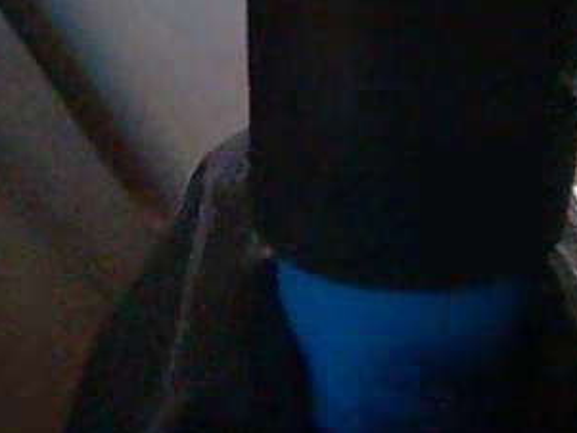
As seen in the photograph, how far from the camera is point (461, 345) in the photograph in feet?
0.208

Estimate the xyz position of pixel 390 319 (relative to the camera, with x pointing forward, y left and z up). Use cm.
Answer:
(6.2, -0.8, -0.8)

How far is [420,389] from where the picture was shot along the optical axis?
65mm

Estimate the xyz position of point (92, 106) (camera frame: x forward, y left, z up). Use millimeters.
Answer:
(876, 221, 125)

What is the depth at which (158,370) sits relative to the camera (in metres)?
0.060

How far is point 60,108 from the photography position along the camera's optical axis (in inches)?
32.25

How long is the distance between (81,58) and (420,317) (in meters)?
0.817

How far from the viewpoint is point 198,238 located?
0.068 metres

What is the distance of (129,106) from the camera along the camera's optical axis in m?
0.860

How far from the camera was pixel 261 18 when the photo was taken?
5.9cm

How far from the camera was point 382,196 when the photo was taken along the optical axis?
0.189 ft

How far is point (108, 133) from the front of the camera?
2.893 ft

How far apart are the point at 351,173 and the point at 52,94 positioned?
2.623 ft

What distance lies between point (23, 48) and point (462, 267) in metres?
0.776

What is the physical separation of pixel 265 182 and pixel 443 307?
17 mm

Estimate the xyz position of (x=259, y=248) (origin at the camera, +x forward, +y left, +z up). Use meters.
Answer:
(0.067, 0.002, -0.003)
